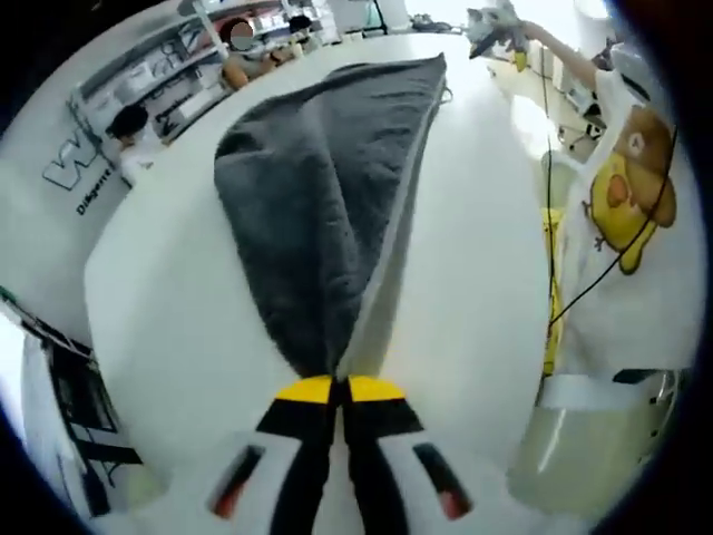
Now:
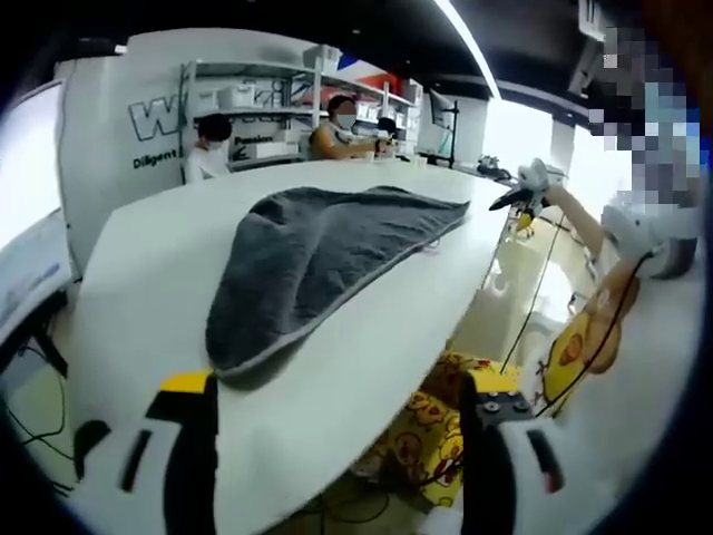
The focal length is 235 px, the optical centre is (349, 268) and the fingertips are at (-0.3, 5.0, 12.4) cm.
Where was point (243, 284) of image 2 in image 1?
[277, 244]
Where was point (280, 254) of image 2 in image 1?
[293, 179]
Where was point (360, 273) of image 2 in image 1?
[400, 154]
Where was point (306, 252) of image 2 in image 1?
[326, 160]
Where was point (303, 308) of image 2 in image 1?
[366, 228]
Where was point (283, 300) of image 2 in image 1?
[338, 242]
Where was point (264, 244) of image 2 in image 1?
[262, 181]
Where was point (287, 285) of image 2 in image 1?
[332, 221]
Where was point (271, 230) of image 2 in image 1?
[258, 161]
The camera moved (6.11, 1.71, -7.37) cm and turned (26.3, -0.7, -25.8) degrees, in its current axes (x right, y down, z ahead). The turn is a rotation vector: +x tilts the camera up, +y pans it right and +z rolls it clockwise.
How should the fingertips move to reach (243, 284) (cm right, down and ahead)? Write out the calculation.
In image 1: (277, 244)
Lens distortion: too large to triangulate
Estimated depth ≈ 23.0 cm
Right of the camera ≈ -11.2 cm
Down from the camera ≈ 1.7 cm
From the fingertips = (right, down, depth) − fingertips = (-11.2, 1.7, 23.0) − (-0.3, 5.0, 12.4) = (-10.9, -3.3, 10.6) cm
Between the fingers? no
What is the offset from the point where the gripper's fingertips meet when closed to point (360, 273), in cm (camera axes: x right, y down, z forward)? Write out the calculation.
In image 1: (400, 154)
Lens distortion: too large to triangulate
Estimated depth ≈ 30.1 cm
Right of the camera = (x − centre x) × depth / focal length = (360 − 349) × 30.1 / 235 = 1.4 cm
Down from the camera = (y − centre y) × depth / focal length = (273 − 268) × 30.1 / 235 = 0.6 cm
From the fingertips = (right, down, depth) − fingertips = (1.4, 0.6, 30.1) − (-0.3, 5.0, 12.4) = (1.7, -4.4, 17.7) cm
Between the fingers? no
